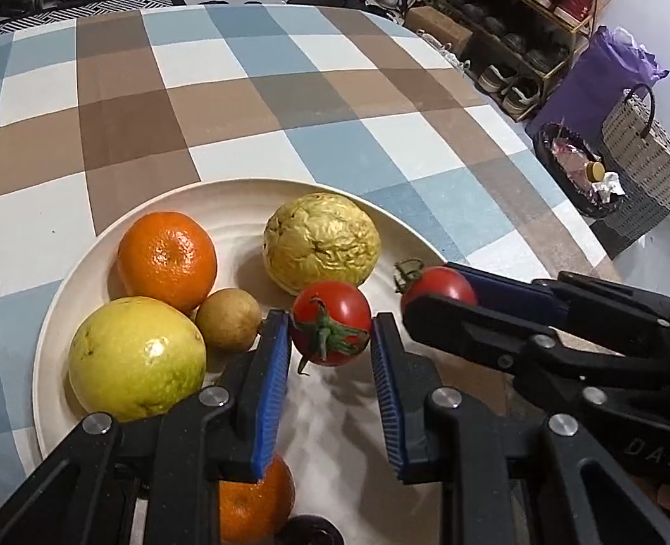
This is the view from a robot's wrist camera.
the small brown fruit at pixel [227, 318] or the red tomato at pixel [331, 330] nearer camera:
the red tomato
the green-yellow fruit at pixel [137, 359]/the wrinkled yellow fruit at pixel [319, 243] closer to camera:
the green-yellow fruit
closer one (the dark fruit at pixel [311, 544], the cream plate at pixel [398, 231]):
the dark fruit
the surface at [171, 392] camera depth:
13.7 cm
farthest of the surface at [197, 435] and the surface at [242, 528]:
the surface at [242, 528]
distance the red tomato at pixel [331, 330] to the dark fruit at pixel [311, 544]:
10.5 cm
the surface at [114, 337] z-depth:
13.1 cm
